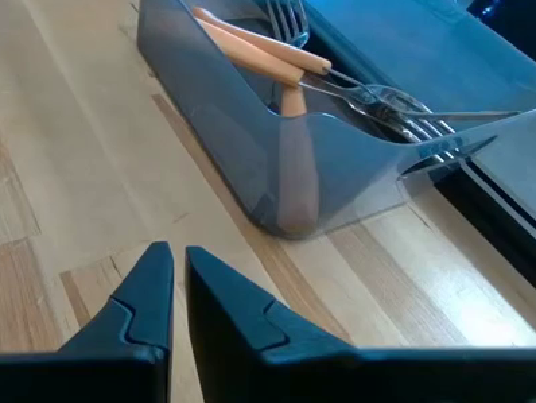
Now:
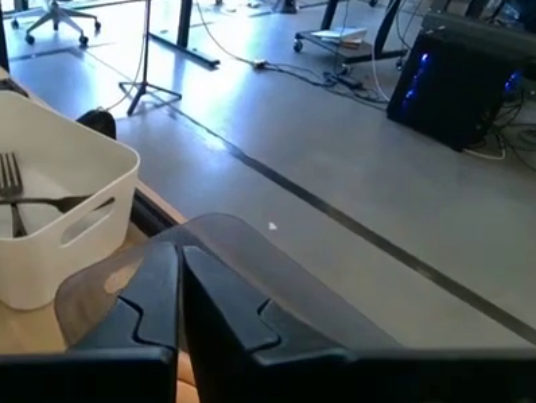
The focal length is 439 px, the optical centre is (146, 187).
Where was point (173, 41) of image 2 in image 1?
out of view
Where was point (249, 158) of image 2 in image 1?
hidden
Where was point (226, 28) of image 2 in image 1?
out of view
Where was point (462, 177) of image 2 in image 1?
hidden
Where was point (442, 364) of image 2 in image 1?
on the gripper
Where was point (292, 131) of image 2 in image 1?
hidden
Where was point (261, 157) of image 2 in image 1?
hidden
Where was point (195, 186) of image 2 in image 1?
hidden
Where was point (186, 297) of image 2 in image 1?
on the gripper
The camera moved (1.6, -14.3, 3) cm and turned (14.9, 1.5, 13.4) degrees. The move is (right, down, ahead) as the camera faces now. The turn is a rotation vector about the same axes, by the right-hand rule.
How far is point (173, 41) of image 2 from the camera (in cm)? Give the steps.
In image 1: out of view, so can't triangulate
Estimated depth ≈ 328.1 cm
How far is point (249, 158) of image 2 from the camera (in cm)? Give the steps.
In image 1: hidden, so can't triangulate
Estimated depth ≈ 207.6 cm
